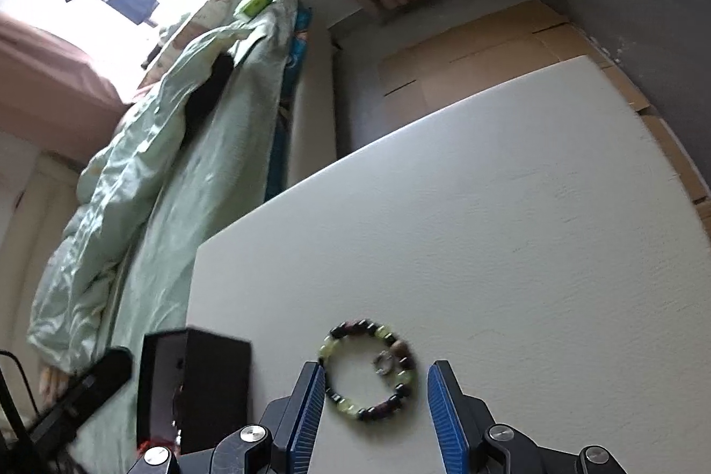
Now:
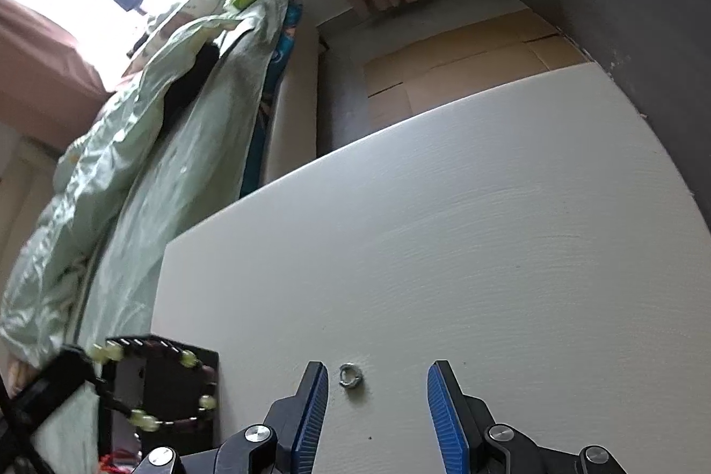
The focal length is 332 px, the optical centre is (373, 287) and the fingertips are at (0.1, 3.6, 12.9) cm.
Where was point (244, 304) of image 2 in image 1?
[275, 298]
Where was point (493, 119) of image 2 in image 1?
[497, 116]
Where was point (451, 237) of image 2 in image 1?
[461, 228]
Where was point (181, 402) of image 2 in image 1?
[216, 390]
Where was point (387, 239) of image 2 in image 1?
[403, 233]
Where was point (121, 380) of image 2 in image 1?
[159, 374]
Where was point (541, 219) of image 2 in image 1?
[543, 210]
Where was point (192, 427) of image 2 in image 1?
[227, 412]
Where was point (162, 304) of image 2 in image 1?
[196, 303]
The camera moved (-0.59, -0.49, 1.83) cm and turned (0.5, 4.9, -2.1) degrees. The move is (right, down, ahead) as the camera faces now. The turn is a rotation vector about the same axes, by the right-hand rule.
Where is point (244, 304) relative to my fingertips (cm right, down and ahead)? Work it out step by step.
In image 1: (275, 298)
Lens distortion: small
With the camera's turn undone = (275, 298) rotated by (-0.5, -4.9, 2.1) degrees = (243, 297)
Disparity in y = 297 - 304 = -7 px, too small to triangulate
Depth ~ 22.2 cm
Right of the camera ~ -9.1 cm
Down from the camera ~ 1.2 cm
Offset = (right, down, depth) - fingertips = (-9.1, 1.2, 22.2) - (0.1, 3.6, 12.9) = (-9.2, -2.4, 9.3) cm
Between the fingers? no
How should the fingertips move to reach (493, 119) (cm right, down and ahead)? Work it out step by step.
In image 1: (497, 116)
Lens distortion: too large to triangulate
Depth ~ 17.0 cm
Right of the camera ~ 7.1 cm
Down from the camera ~ -10.0 cm
Offset = (right, down, depth) - fingertips = (7.1, -10.0, 17.0) - (0.1, 3.6, 12.9) = (7.0, -13.6, 4.1) cm
Between the fingers? no
